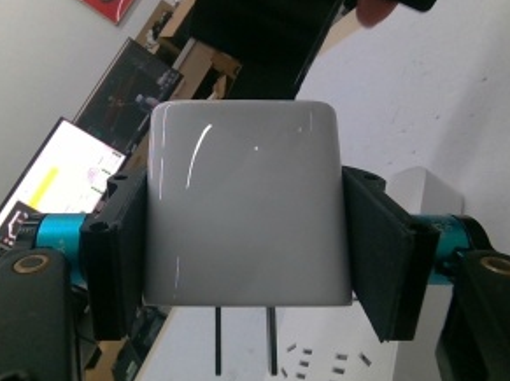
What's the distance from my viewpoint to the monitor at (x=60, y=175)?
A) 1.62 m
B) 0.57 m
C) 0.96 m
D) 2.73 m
A
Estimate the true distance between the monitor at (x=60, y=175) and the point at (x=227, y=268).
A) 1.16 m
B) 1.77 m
B
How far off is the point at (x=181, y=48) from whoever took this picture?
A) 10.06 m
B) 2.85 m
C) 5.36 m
B
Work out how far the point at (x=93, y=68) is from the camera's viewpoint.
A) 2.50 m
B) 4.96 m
A
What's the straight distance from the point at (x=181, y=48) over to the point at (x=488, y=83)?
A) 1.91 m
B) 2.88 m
B
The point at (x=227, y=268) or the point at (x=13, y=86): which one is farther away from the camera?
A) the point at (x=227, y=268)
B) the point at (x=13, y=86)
B
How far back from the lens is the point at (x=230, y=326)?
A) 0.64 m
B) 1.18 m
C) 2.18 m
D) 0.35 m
D
